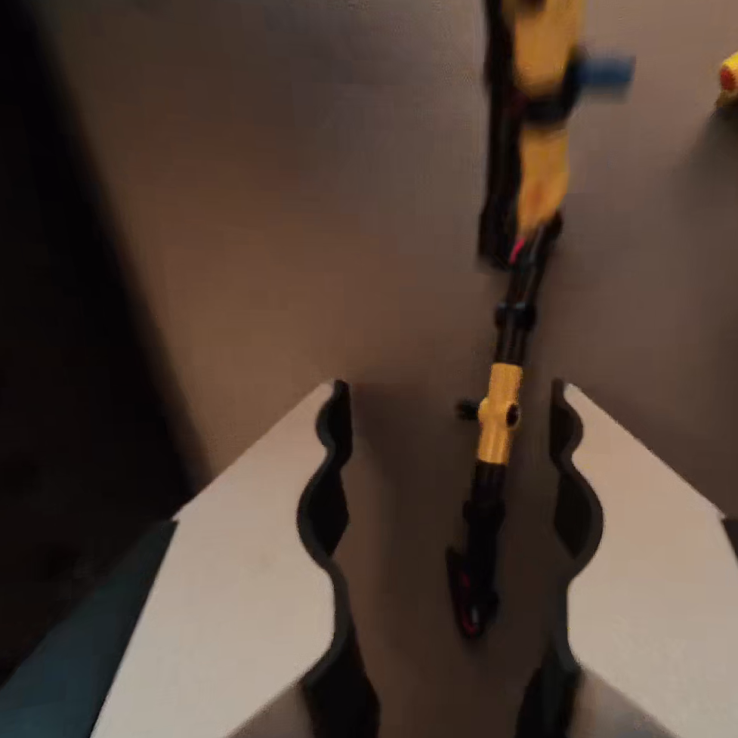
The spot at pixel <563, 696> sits 6.8 cm from the camera.
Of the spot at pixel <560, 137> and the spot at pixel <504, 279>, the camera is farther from the spot at pixel <504, 279>.
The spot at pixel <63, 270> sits 16.4 cm from the camera.
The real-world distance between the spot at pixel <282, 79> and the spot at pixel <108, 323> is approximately 7.6 cm.
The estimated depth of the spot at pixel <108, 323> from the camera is 16.6 cm.
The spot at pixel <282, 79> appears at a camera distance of 17.1 cm.
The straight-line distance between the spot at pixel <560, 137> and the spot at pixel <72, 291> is 12.0 cm.
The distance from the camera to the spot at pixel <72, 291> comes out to 16.4 cm.
